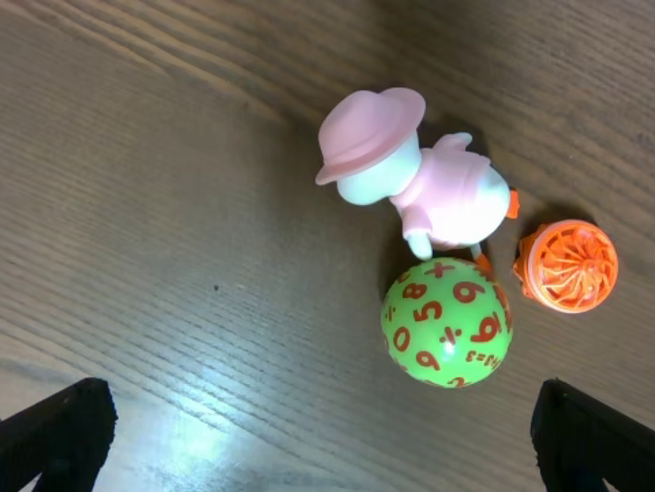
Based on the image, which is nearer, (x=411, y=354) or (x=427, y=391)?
(x=411, y=354)

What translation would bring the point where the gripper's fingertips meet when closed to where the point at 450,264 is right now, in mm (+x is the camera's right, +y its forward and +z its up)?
(64, 125, 25)

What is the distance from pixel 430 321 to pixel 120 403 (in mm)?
184

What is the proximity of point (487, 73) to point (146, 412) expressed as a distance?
11.24 inches

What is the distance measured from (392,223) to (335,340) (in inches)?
3.06

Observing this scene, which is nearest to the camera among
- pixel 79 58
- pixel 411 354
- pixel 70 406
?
pixel 70 406

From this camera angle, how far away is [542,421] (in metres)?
0.089

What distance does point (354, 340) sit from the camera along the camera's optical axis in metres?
0.265

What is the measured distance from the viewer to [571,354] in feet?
0.908

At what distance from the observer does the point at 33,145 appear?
0.247m

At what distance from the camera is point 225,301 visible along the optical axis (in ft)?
0.846

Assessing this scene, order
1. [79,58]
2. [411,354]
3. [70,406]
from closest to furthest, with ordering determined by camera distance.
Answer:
[70,406], [411,354], [79,58]

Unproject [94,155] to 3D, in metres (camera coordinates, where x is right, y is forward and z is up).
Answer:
(-0.134, 0.250, 0.052)

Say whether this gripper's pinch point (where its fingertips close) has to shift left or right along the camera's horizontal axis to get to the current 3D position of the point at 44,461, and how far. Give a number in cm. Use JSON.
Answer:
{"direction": "left", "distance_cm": 4.6}

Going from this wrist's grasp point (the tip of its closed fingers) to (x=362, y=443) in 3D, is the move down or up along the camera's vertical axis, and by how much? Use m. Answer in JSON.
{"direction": "down", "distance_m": 0.085}

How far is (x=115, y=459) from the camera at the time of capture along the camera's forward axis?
0.254m

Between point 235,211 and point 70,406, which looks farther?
point 235,211

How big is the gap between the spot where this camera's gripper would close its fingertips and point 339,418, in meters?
0.184

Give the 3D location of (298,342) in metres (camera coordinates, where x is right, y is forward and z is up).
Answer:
(-0.017, 0.262, -0.057)

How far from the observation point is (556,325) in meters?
0.276

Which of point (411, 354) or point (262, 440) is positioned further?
point (262, 440)

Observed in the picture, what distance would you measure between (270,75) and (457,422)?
236mm

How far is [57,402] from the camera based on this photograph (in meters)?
0.080

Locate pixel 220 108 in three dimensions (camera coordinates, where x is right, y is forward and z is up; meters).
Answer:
(-0.062, 0.256, 0.080)

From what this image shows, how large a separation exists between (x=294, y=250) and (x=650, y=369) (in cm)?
23.6

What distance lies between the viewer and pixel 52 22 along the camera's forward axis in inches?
9.72

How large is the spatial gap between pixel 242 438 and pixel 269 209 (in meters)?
0.136
